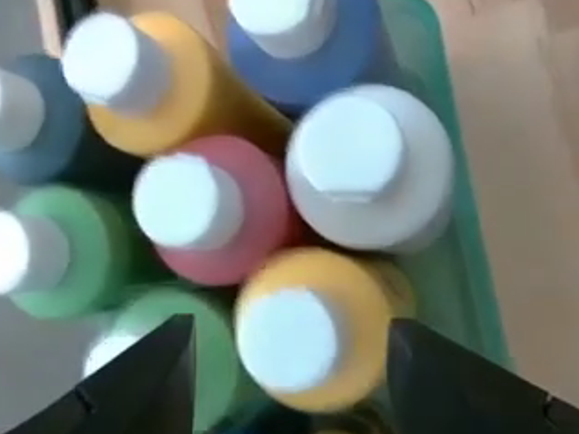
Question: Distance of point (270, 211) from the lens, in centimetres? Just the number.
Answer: 18.6

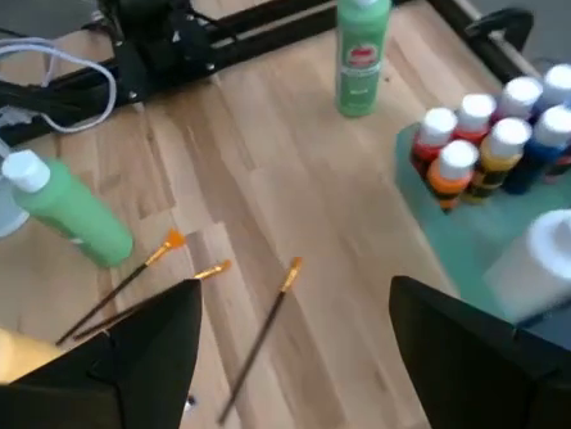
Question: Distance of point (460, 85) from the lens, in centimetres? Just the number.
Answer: 50.9

